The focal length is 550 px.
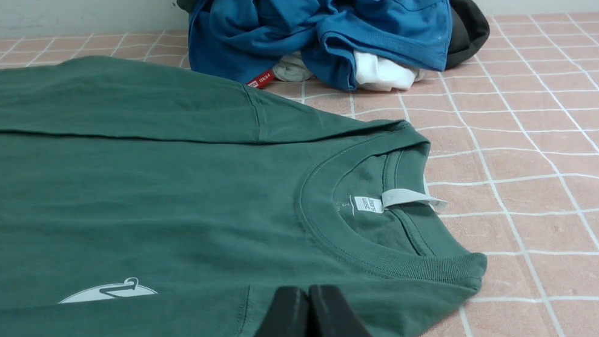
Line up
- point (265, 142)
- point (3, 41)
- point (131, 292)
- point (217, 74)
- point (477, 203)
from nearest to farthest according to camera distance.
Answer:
1. point (131, 292)
2. point (477, 203)
3. point (265, 142)
4. point (217, 74)
5. point (3, 41)

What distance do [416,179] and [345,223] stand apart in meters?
0.080

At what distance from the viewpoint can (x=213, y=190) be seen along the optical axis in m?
0.409

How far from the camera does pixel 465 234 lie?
14.23 inches

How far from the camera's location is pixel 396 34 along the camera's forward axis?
1.779 feet

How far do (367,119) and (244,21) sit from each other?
0.153m

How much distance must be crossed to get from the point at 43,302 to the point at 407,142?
29.6cm

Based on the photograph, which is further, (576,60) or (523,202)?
(576,60)

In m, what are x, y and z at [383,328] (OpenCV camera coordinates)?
(0.046, 0.087, 0.299)

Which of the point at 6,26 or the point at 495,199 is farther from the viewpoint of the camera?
the point at 6,26

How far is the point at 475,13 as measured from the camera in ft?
1.907

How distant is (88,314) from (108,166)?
15.3 cm

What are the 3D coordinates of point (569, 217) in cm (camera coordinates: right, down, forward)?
(18.2, 3.3, 37.4)

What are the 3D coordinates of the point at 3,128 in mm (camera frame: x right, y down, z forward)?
(-258, -35, 479)

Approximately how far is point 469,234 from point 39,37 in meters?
0.634

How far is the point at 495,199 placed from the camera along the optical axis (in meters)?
0.394

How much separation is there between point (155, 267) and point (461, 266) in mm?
188

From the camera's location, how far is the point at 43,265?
13.56 inches

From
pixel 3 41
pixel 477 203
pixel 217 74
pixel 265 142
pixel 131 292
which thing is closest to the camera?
pixel 131 292

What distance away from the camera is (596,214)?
1.235 feet

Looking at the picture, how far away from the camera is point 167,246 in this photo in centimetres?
35.5

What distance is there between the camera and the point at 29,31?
2.489ft

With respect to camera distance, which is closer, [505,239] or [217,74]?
[505,239]
